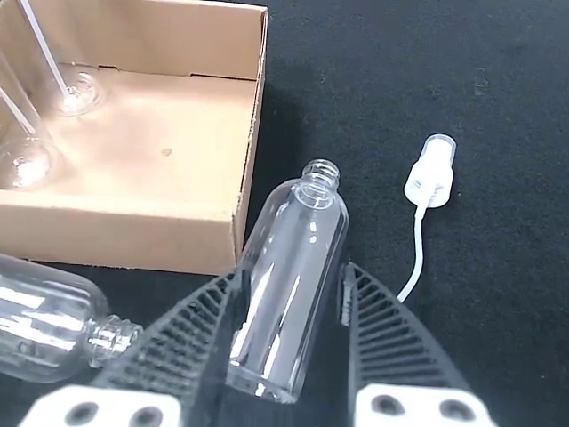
the round-shouldered open bottle seen at (x=293, y=241) length estimate: 11.0 cm
the round-shouldered open bottle seen at (x=293, y=241) width estimate: 3.6 cm
the round-shouldered open bottle seen at (x=293, y=241) depth from viewpoint: 17.2 cm
